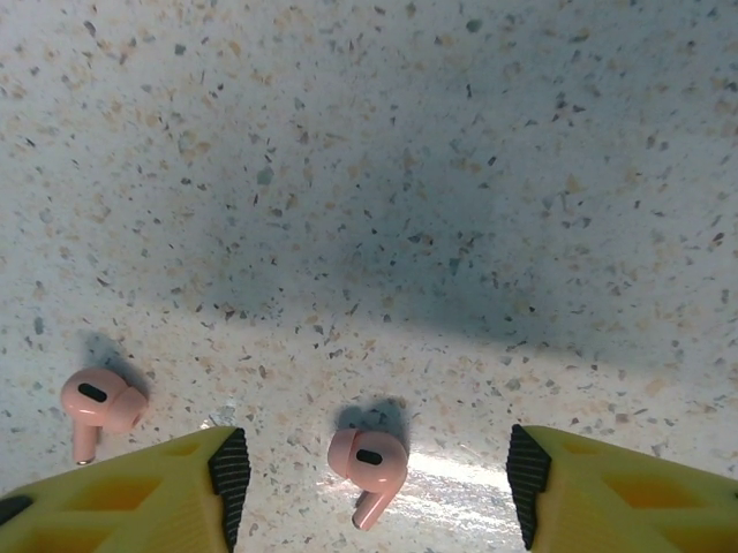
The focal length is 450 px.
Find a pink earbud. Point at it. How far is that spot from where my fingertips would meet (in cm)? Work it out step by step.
Where the fingertips would meet: pixel (377, 448), depth: about 9.3 cm
Pink earbud: pixel (98, 398), depth: about 12.4 cm
Ahead = object depth - fingertip depth = 12.4 - 9.3 = 3.1 cm
Right of the fingertips: about -7.7 cm
Down from the fingertips: about -0.2 cm
Distance = sqrt(ahead^2 + right^2 + down^2) = sqrt(3.1^2 + (-7.7)^2 + (-0.2)^2) = 8.3 cm
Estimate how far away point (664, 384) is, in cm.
11.4
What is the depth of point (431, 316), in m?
0.119
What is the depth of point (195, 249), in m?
0.125
